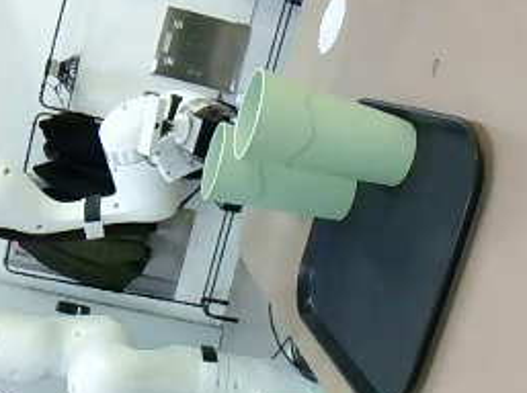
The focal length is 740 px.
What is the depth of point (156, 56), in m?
4.254
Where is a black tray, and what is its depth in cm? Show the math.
Pixel: (378, 273)
Edge pixels: (344, 375), (430, 112)
Size in the image = √((430 − 344)² + (375 − 112)²) = 277 px
Physical size ≈ 26.5 cm
Depth = focal length × physical size ÷ size in the image = 740 × 26.5 ÷ 277 = 70.8 cm
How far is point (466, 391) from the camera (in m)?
0.527
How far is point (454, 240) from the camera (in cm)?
56.7
